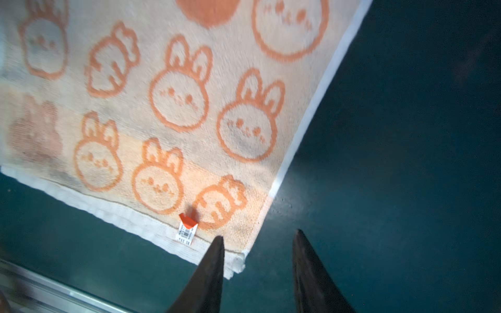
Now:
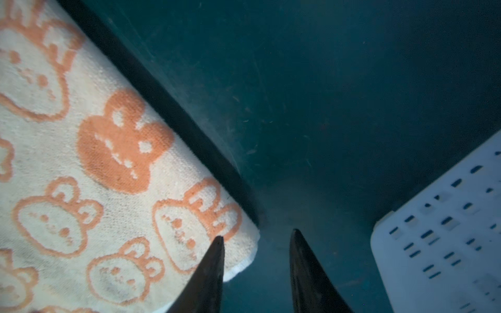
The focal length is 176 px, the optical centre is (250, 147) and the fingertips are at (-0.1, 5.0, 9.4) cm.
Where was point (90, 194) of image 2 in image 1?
[198, 40]
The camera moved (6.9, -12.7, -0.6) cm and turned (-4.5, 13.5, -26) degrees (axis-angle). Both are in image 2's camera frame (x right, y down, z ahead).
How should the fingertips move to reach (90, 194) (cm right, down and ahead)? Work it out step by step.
Same point in image 1: (198, 40)
Lens distortion: small
With the camera's turn undone = (198, 40) rotated by (4.5, -13.5, 26) degrees = (211, -12)
Shift in y = -12 − 194 = -206 px
Pixels from centre = -12 − 147 = -159 px
Depth = (focal length × move down − pixels from centre × move ahead) ÷ shift = (176 × (-12.7) − (-159) × (-0.6)) ÷ (-206) = (-2235.2 − 95.4) ÷ (-206) = -2330.6 ÷ (-206) = 11.3 cm
Right of the camera = (x − centre x) × depth ÷ focal length = (90 − 250) × 11.3 ÷ 176 = -10.3 cm
Down from the camera = (y − centre y) × depth ÷ focal length = (194 − 147) × 11.3 ÷ 176 = 3.0 cm
From the fingertips = (right, down, depth) − fingertips = (-10.3, 3.0, 11.3) − (-0.1, 5.0, 9.4) = (-10.2, -2.0, 1.9) cm
Between the fingers? no
